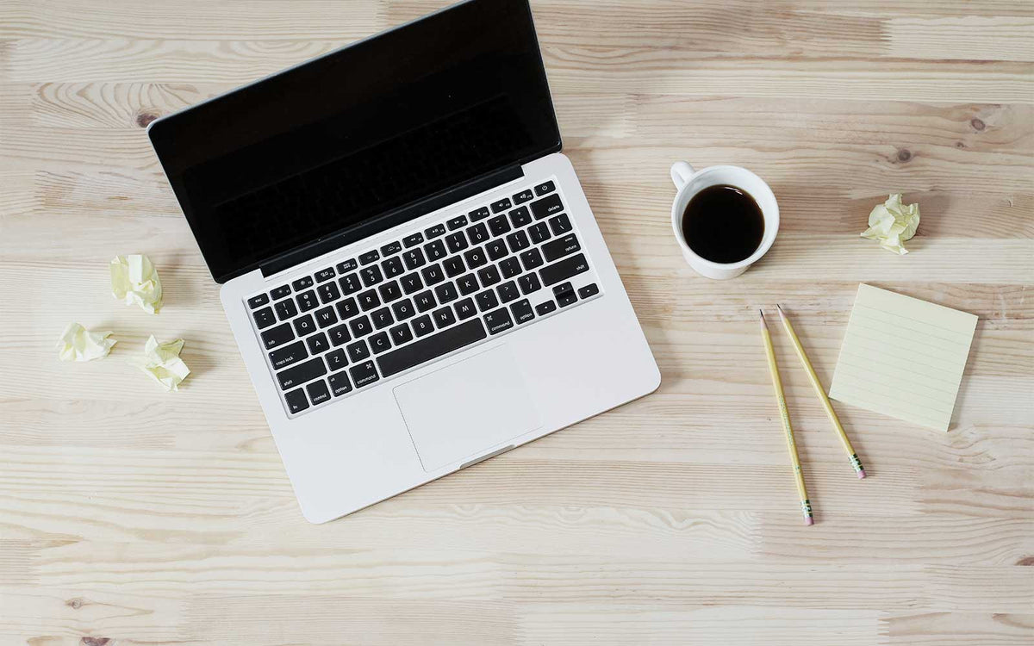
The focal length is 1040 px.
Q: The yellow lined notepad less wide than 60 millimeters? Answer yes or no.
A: No
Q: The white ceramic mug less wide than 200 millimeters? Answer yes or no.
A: Yes
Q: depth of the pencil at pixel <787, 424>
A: Depth: 871 millimeters.
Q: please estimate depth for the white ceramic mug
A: It's roughly 854 millimeters from the lens.
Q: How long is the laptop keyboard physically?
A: About 277 millimeters, I think.
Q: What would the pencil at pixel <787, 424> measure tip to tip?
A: 183 millimeters.
